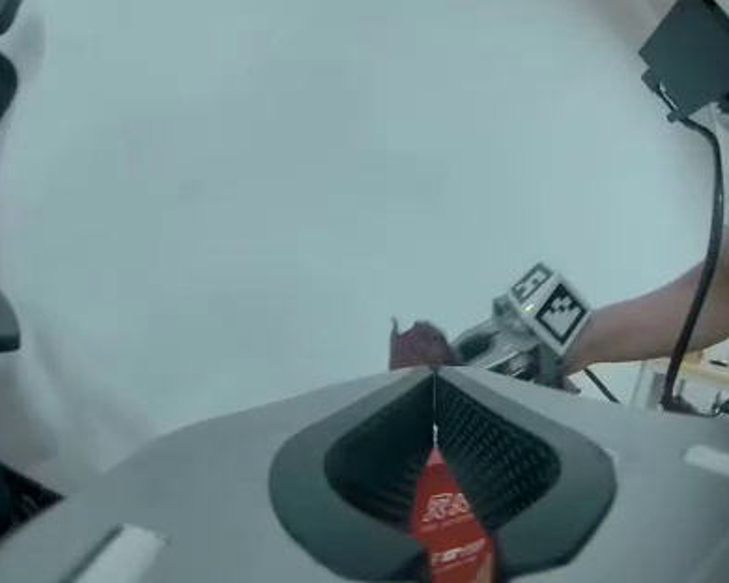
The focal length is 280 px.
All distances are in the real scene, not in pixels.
### I'm wondering how far point (296, 38) is from point (462, 146).
about 16.9in

### Checking: how far is point (526, 258) from point (541, 146)?
about 12.6in

### How far is point (473, 77) from where the picture was taken?
about 20.6in

### Depth of point (462, 146) from the viewer?
about 21.6in

### What's the range from the camera to point (483, 4)?
about 19.0in

### Let me know the depth of point (296, 38).
about 17.6in

### depth check: point (260, 266) beyond point (526, 258)?
no

### Work out how far point (541, 146) is from the camera's viewpoint.
about 23.0in

